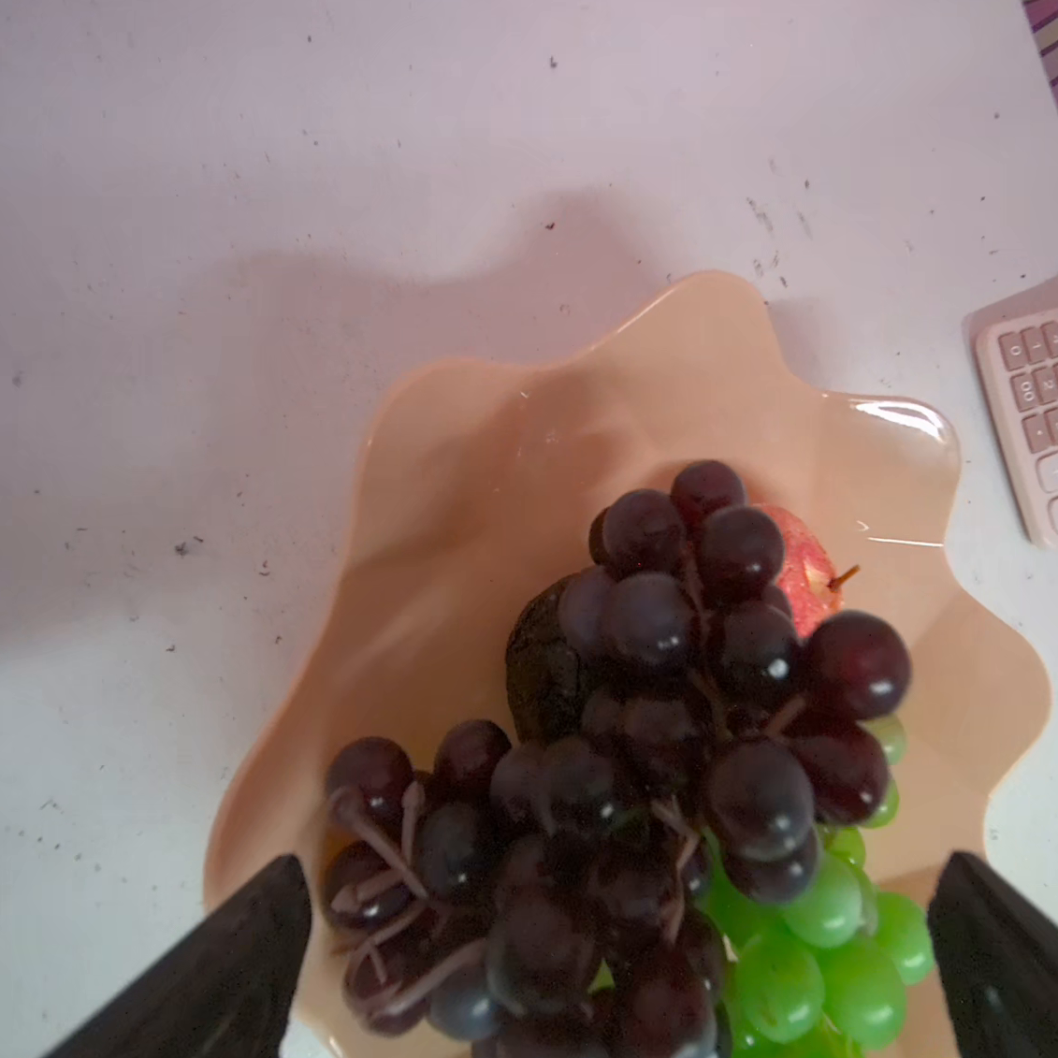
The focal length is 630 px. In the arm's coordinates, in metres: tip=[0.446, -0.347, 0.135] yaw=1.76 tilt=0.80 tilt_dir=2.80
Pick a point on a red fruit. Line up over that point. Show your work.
Red fruit: at (807, 573)
Where the gripper would land: (547, 853)
Gap right in the picture ≈ 0.101 m
Gap up in the picture ≈ 0.060 m
Picture right, in the arm's axes = (cos(yaw), sin(yaw)) = (cos(1.76), sin(1.76)) = (-0.188, 0.982)
Picture up, in the arm's axes = (-sin(yaw), cos(yaw)) = (-0.982, -0.188)
Move = gap right × picture right + gap up × picture up = 0.101 × (-0.188, 0.982) + 0.060 × (-0.982, -0.188) = (-0.078, 0.088) m
New position = tip + move = (0.446, -0.347) + (-0.078, 0.088) = (0.368, -0.259) m
Length of the move = √((-0.078)² + 0.088²) = 0.118 m
Lined up before the move (within 0.02 m)? 0.118 ≥ 0.02, so no
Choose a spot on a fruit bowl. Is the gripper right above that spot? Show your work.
Fruit bowl: at (501, 452)
Where the gripper would land: (547, 853)
Gap right in the picture ≈ 0.005 m (as if seen from straight overhead; perspective puts the point's pixel left of the landing spot)
Gap up in the picture ≈ 0.091 m
Picture right, in the arm's axes = (cos(yaw), sin(yaw)) = (cos(1.76), sin(1.76)) = (-0.188, 0.982)
Picture up, in the arm's axes = (-sin(yaw), cos(yaw)) = (-0.982, -0.188)
Move = gap right × picture right + gap up × picture up = 0.005 × (-0.188, 0.982) + 0.091 × (-0.982, -0.188) = (-0.090, -0.012) m
New position = tip + move = (0.446, -0.347) + (-0.090, -0.012) = (0.356, -0.359) m
Length of the move = √((-0.090)² + (-0.012)²) = 0.091 m
Lined up (within 0.02 m)? 0.091 ≥ 0.02, so no
